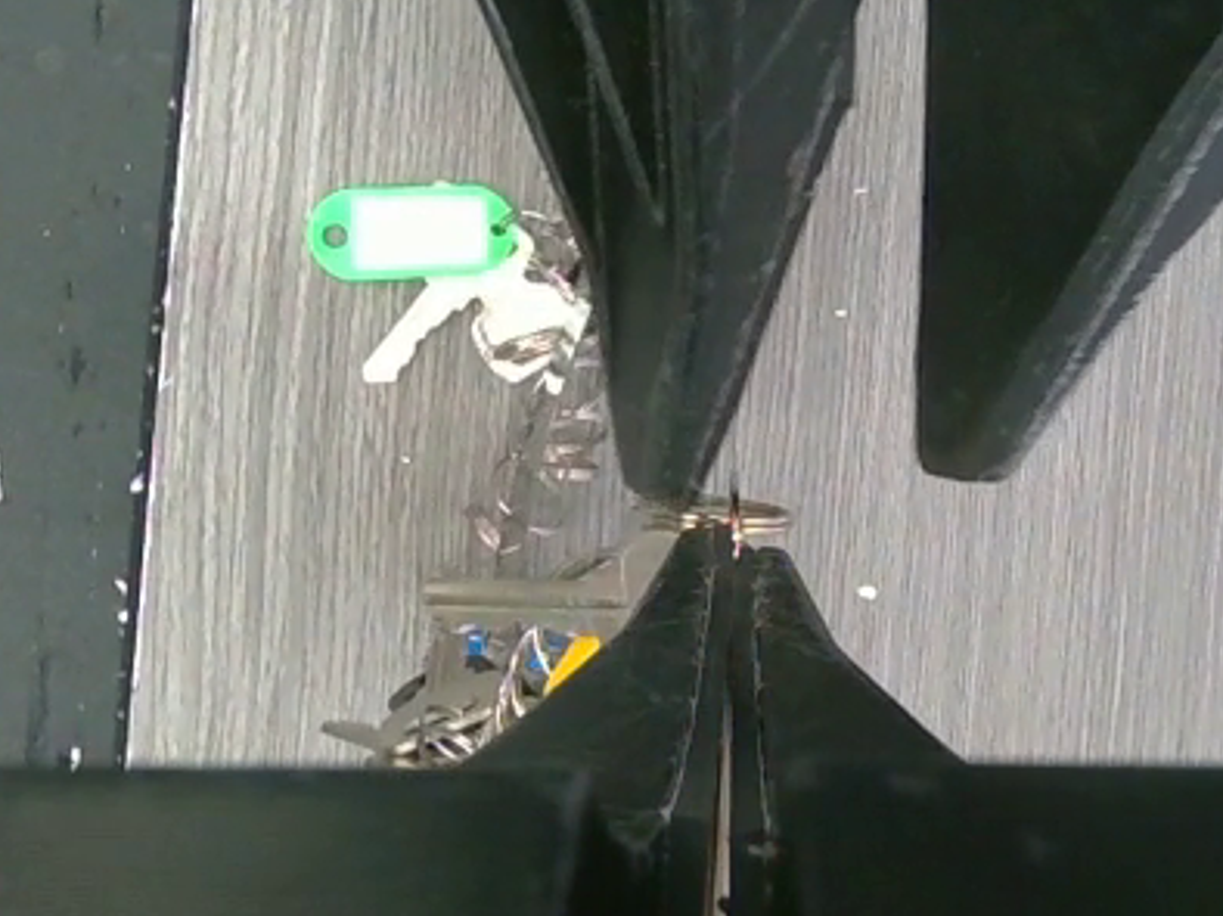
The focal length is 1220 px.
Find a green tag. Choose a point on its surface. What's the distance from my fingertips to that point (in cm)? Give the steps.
Where the fingertips would meet: at (730, 565), depth ≈ 14.9 cm
Green tag: at (433, 231), depth ≈ 30.0 cm
Ahead = object depth - fingertip depth = 30.0 - 14.9 = 15.1 cm
Right of the fingertips ≈ -7.6 cm
Down from the fingertips ≈ -6.4 cm
Total distance = √(ahead² + right² + down²) = √(15.1² + (-7.6)² + (-6.4)²) = 18.1 cm
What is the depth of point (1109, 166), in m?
0.128
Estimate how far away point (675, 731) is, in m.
0.085
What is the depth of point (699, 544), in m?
0.138
